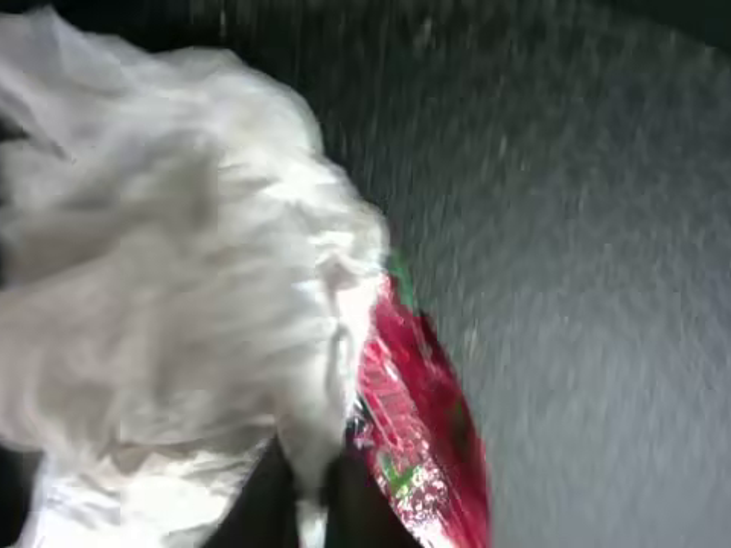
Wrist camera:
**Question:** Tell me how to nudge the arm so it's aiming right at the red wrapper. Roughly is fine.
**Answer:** right by 2 cm, up by 0 cm

